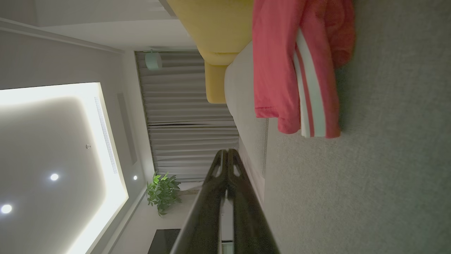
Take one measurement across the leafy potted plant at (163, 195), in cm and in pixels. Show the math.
Real span ≈ 73.9 cm
Edge pixels: (162, 176), (164, 214)
Span in the image = √((164 − 162)² + (214 − 176)²) = 38 px
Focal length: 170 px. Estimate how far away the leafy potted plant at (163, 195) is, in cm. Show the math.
Distance = focal length × real span / span in the image = 170 × 73.9 / 38 = 330.6 cm
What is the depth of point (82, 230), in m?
2.26
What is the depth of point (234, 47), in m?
1.14
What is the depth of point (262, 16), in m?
0.20
